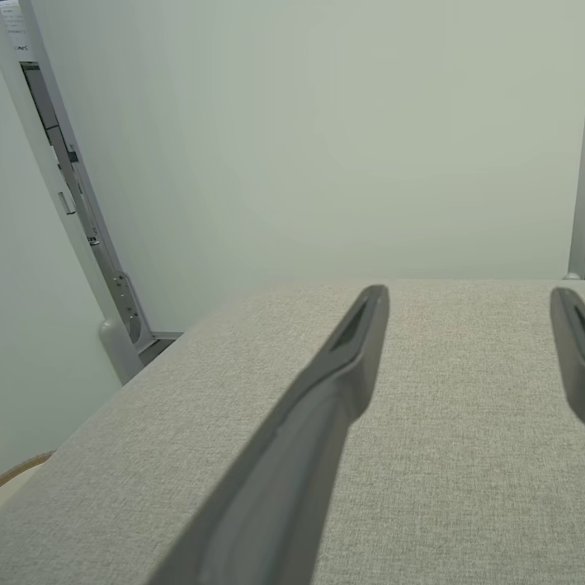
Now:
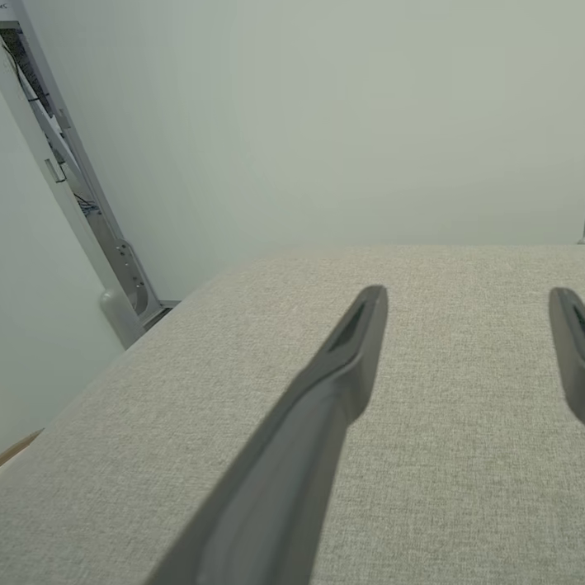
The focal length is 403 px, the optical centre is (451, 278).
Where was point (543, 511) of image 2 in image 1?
[535, 511]
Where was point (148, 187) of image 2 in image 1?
[151, 220]
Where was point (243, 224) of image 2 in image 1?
[242, 257]
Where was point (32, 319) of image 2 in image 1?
[34, 346]
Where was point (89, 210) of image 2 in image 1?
[92, 241]
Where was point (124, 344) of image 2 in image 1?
[120, 373]
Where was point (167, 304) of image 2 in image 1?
[159, 336]
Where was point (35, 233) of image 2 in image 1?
[43, 262]
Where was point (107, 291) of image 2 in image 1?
[107, 320]
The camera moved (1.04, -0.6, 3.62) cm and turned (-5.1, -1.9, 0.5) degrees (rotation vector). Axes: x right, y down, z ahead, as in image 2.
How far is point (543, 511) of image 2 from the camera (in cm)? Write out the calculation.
In image 1: (535, 511)
Lens distortion: small
Corrected for the turn = (535, 511) rotated by (5.1, 1.9, -0.5) degrees = (547, 466)
Parallax in y = 466 - 511 = -45 px
Pixels from centre = 466 - 278 = 188 px
Depth = (focal length × move down - pixels from centre × move ahead) / parallax = (403 × (-0.6) - 188 × 3.62) / (-45) = (-241.8 - 680.56) / (-45) = -922.36 / (-45) = 20.5 cm
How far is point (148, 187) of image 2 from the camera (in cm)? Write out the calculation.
In image 1: (151, 220)
Lens distortion: too large to triangulate
Depth by eye ≈ 79.5 cm
